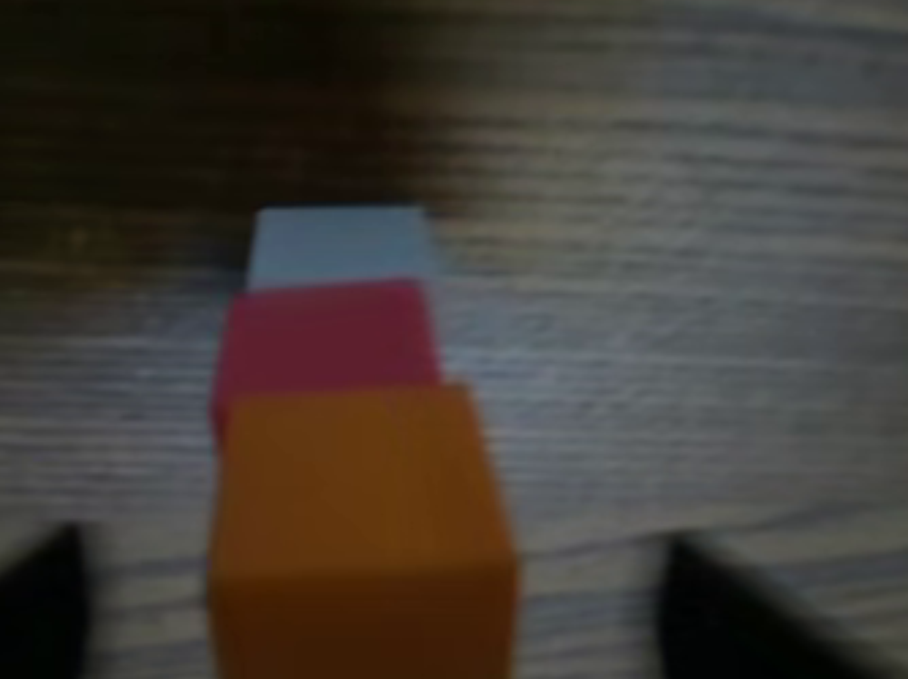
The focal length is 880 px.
Question: Report the orange cube at x=354, y=501's offset above or below the gripper's aim line in the end effector's frame.
Answer: Roughly 21 millimeters up.

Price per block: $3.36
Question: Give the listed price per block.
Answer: $3.36

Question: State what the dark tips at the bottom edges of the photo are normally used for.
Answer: Gripping and holding objects

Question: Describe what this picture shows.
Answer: Three blocks, orange, pinkish red and pale blue, sit in a line on a streaked surface, with dark gripper tips at the bottom edges.

Question: What offset, measured in the gripper's frame, separates the fingertips from the red cube at x=324, y=343?
Answer: To get to the red cube at x=324, y=343: 6 millimeters left, 20 millimeters up and 17 millimeters forward.

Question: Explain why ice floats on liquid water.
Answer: Ice floats because it is less dense than liquid water.

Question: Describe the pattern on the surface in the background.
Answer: It has wavy, wood-grain-like streaks running roughly sideways.

